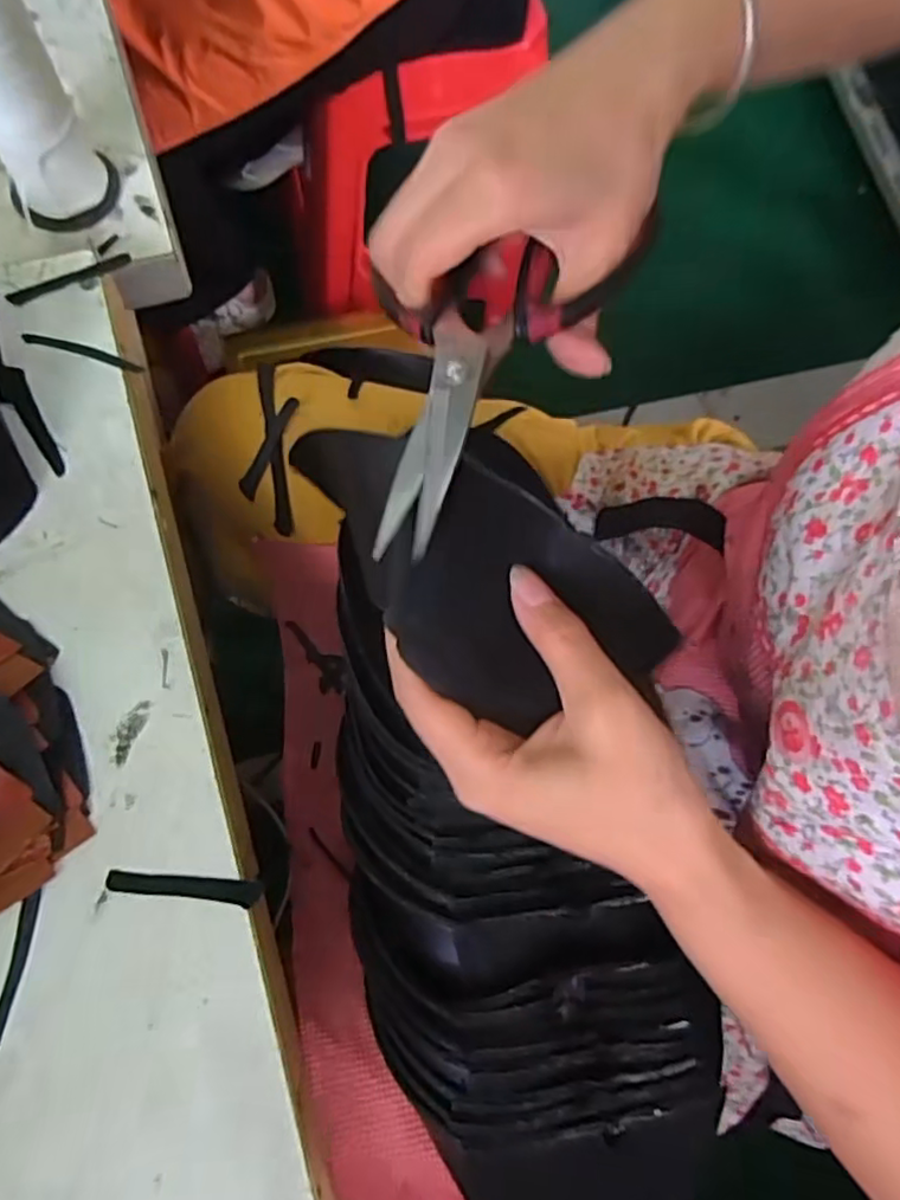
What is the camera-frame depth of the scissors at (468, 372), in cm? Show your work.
Opposite edges: (654, 211), (412, 544)
Physical size across the view ≈ 14.6 cm
Apparent size = √((654 - 412)² + (544 - 211)²) = 412 px
Focal length ≈ 720 px
Distance = focal length × physical size / apparent size = 720 × 14.6 / 412 = 25.5 cm
